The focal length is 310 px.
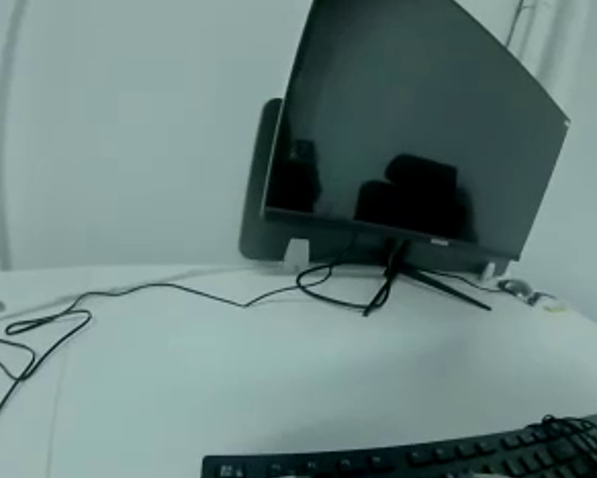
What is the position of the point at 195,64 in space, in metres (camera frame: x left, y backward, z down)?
(0.165, -0.479, -0.269)

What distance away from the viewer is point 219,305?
383 mm

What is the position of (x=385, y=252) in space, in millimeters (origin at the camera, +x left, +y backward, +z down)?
(-172, -608, 23)

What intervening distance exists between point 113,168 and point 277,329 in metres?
0.357

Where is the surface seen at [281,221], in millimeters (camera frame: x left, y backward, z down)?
(22, -397, -22)

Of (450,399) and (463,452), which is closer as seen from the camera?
(463,452)

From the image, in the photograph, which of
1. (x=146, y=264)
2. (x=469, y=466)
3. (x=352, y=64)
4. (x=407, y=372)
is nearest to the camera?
(x=469, y=466)

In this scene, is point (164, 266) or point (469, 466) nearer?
point (469, 466)

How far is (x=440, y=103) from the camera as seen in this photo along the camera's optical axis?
0.421 metres

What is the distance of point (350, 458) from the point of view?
15.2 cm

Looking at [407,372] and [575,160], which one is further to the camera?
[575,160]

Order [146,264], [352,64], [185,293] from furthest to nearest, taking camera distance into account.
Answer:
[146,264] > [185,293] > [352,64]

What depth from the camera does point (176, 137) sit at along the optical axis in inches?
19.48

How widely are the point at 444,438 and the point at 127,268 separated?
461 millimetres

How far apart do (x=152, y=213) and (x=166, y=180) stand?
54 mm

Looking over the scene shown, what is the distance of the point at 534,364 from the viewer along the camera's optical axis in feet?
1.128

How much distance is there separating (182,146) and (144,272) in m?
0.198

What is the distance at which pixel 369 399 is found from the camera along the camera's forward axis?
0.247 meters

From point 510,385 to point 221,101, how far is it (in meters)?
0.585

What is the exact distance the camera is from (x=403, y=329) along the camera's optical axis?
0.392 m

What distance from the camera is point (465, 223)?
51.8 centimetres

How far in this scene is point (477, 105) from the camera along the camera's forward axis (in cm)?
44.5

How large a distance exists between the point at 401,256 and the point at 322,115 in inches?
12.89
